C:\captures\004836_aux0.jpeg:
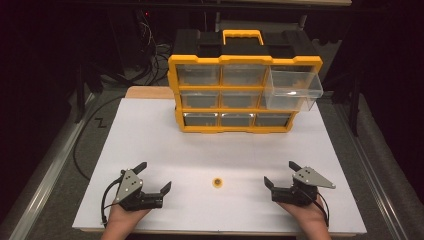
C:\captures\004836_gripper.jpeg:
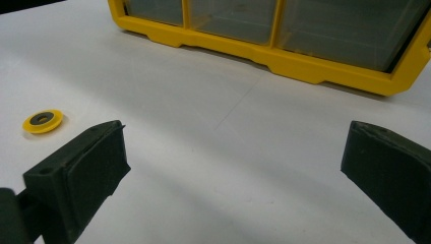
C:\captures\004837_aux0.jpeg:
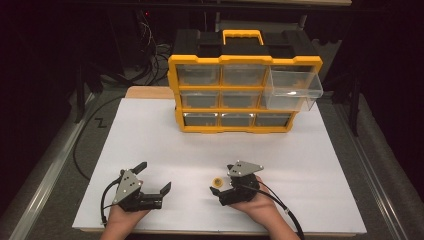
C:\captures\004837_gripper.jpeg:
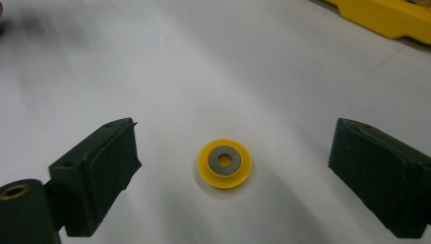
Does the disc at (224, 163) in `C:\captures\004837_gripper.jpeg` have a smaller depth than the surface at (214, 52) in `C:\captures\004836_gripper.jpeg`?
yes
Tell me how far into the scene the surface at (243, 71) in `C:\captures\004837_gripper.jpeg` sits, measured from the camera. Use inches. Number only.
6.8
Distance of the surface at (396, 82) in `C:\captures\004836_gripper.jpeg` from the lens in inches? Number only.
8.0
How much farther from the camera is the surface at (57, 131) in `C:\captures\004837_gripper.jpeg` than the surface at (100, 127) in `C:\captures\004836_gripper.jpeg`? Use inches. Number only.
2.5
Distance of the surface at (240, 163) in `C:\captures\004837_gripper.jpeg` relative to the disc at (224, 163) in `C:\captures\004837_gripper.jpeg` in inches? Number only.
0.3
